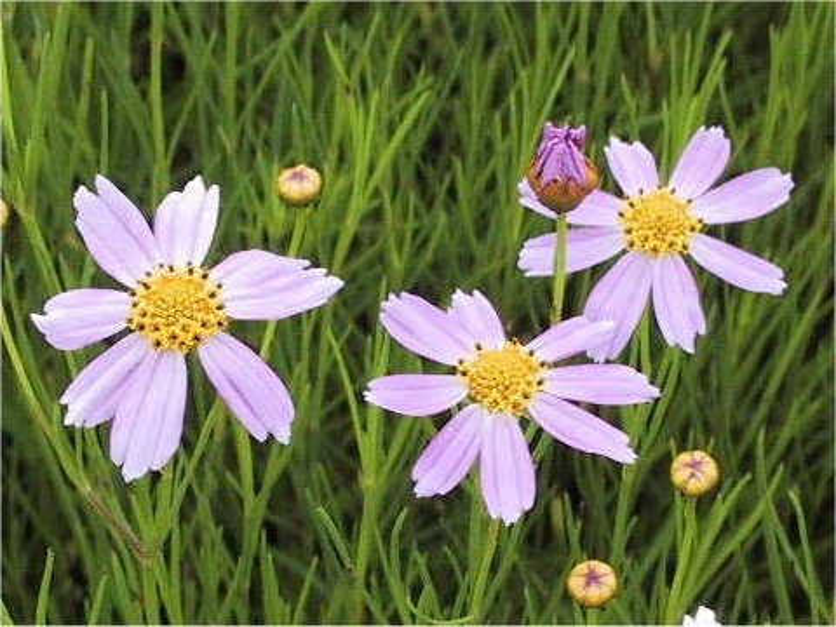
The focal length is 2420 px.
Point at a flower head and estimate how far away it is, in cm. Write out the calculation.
Position in the image: (171, 323)
Opposite edges: (157, 469), (188, 183)
Span in the image = sqrt((188 - 157)^2 + (469 - 183)^2) = 288 px
Real span: about 2.5 cm
Distance from the camera = focal length * real span / span in the image = 2420 * 2.5 / 288 = 21.0 cm
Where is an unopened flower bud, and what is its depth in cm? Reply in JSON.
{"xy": [561, 168], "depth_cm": 20.5}
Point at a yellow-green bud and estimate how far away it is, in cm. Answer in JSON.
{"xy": [593, 584], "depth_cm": 21.6}
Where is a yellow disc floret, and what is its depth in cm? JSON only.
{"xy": [176, 307], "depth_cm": 21.2}
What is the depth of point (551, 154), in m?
0.205
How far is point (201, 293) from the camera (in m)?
0.214
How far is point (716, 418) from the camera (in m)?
0.264
